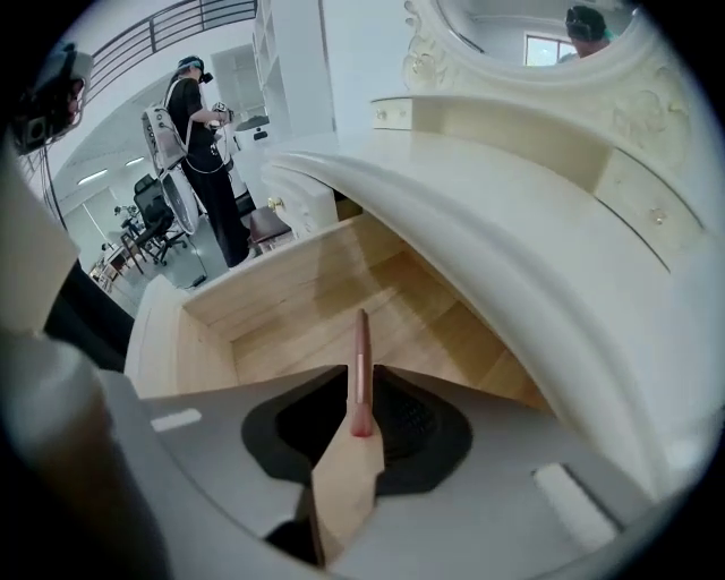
checking depth order, the bare drawer floor at [295, 329] or the spot at pixel [376, 258] nearer the camera? Tell me briefly. Answer: The bare drawer floor at [295, 329].
Can you tell how far the spot at pixel [278, 225] is from the camera, in cm? A rough figure will do. Tell me briefly. Answer: 79cm from the camera.
Say the depth of the spot at pixel [386, 334]. Measure in cm. A rough figure will do. Tell me briefly. Answer: I'd estimate 19cm.
Tell me which of the spot at pixel [262, 297] and the spot at pixel [387, 254] is more distant from the lens. Tell me briefly. Answer: The spot at pixel [387, 254] is the farther one.
